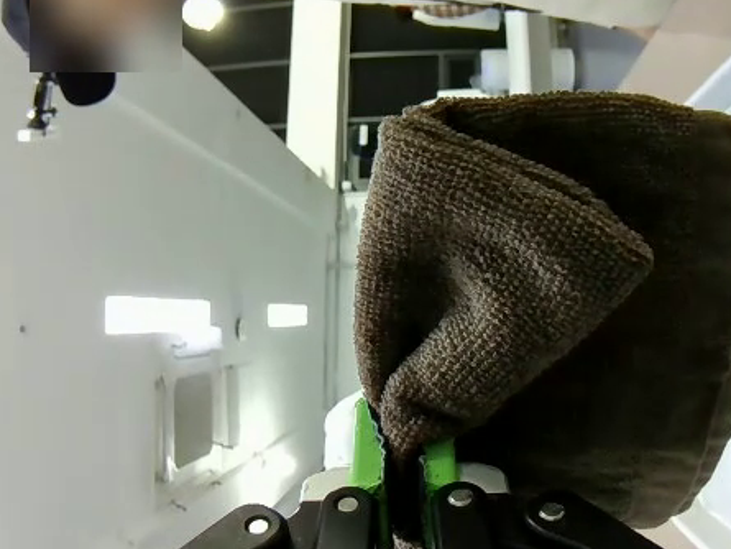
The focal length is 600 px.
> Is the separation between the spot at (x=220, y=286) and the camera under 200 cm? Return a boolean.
False
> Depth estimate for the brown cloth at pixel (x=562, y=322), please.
That's 10.2 cm.
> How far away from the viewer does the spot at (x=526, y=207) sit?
The depth is 9.9 cm.
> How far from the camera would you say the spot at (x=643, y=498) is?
Approximately 13.0 cm.
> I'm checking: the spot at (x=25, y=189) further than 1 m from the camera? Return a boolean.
True
